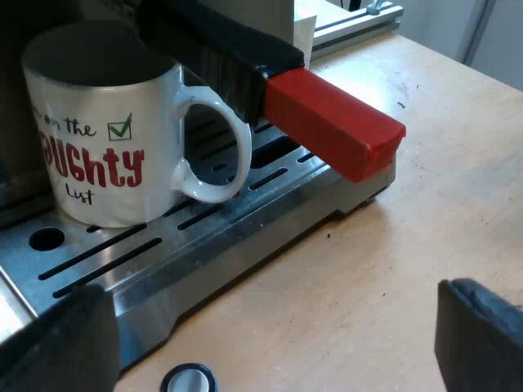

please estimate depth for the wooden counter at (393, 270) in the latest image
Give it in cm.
37.2 cm
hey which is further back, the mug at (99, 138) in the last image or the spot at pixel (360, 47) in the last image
The spot at pixel (360, 47) in the last image
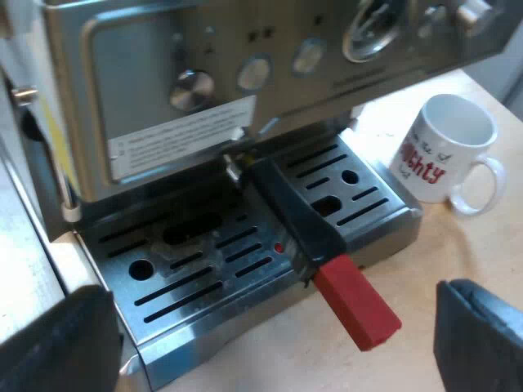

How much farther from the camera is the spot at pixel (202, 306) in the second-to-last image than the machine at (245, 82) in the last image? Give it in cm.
11.6 cm
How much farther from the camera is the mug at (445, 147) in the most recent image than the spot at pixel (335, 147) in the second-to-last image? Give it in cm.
33.8 cm
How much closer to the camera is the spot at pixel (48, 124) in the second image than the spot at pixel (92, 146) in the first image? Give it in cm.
4.3 cm
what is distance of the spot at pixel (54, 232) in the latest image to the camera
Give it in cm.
38.8 cm
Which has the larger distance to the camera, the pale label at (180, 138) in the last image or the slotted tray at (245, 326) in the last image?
The slotted tray
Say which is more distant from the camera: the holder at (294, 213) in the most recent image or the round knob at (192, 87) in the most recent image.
The holder
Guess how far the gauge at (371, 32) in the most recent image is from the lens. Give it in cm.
24.2 cm
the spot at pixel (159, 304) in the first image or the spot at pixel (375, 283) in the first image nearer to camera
The spot at pixel (159, 304) in the first image
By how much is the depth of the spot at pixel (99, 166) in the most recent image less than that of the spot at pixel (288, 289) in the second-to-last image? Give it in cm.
14.7 cm
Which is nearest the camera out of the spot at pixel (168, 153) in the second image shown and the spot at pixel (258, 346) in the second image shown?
The spot at pixel (168, 153) in the second image shown
